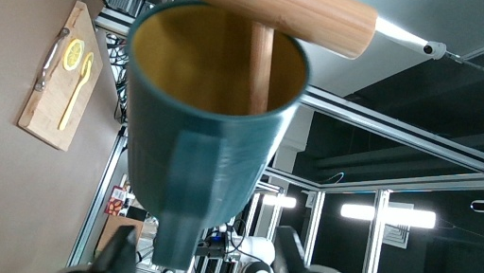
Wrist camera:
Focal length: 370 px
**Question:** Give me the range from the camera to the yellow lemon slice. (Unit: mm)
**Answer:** 663

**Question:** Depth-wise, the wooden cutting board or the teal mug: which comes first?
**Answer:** teal mug

